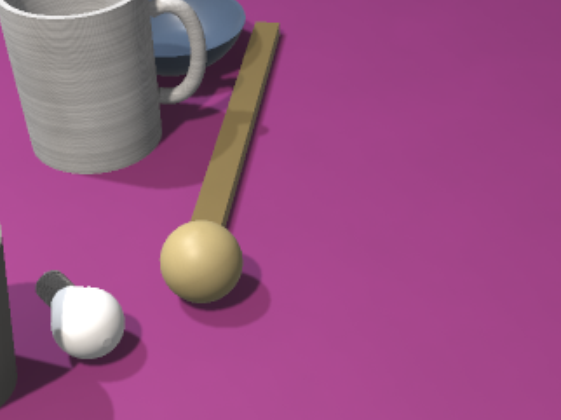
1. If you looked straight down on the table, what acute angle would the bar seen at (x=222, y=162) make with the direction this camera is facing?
9 degrees.
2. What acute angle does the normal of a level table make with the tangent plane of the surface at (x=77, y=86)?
1 degree.
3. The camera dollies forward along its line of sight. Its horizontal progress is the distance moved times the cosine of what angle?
38 degrees.
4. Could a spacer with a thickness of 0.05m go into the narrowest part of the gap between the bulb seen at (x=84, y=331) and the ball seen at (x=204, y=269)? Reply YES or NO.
NO.
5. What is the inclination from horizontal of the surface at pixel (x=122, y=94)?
89 degrees.
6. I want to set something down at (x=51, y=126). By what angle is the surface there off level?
88 degrees.
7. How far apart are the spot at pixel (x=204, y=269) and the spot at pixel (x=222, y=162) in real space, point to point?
0.12m.
